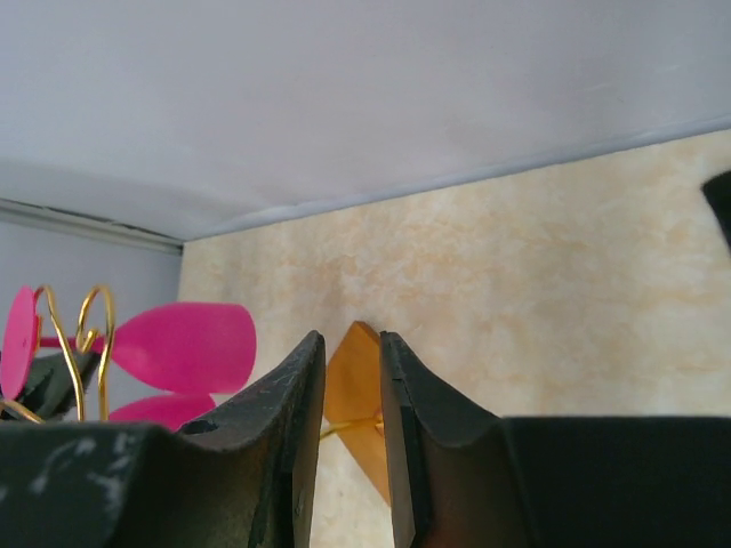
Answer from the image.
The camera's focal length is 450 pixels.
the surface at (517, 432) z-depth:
4 cm
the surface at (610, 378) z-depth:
37 cm
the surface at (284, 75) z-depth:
36 cm
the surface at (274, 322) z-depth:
67 cm
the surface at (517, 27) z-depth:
28 cm
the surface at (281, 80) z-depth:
36 cm
